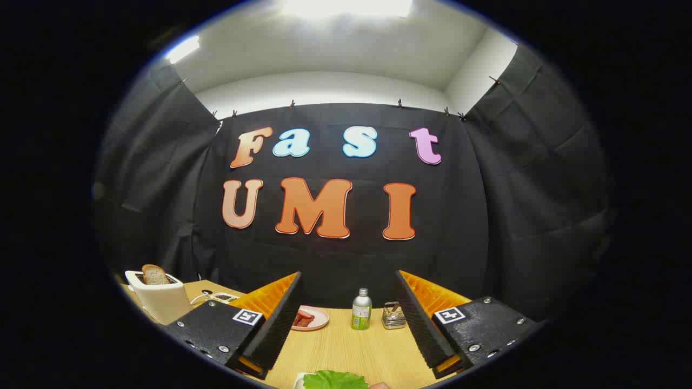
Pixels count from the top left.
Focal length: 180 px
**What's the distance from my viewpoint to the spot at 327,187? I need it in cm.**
84.2 centimeters

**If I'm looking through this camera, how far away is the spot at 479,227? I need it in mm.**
715 millimeters

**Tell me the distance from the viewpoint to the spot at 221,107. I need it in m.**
1.207 meters

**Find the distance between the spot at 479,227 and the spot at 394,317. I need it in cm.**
64.4 centimeters

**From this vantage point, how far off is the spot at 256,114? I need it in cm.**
104.4 centimeters

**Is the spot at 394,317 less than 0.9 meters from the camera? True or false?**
true

